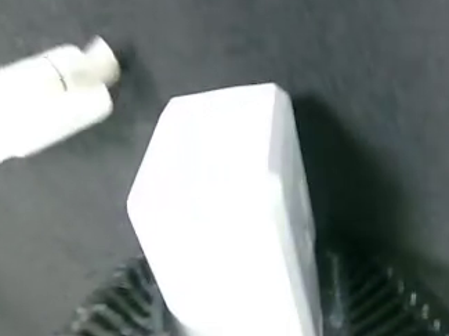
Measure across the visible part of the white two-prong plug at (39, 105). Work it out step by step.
True size ≈ 1.8 cm
Edges: (23, 58), (53, 143)
Apparent size = √((53 − 23)² + (143 − 58)²) = 90 px
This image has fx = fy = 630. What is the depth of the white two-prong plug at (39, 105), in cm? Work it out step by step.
Distance = focal length × true size ÷ apparent size = 630 × 1.8 ÷ 90 = 12.6 cm
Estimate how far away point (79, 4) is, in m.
0.126
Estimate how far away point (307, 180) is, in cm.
12.3
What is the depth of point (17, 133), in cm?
12.9
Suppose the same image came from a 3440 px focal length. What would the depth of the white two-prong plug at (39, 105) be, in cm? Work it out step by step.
Distance = focal length × true size ÷ apparent size = 3440 × 1.8 ÷ 90 = 68.8 cm
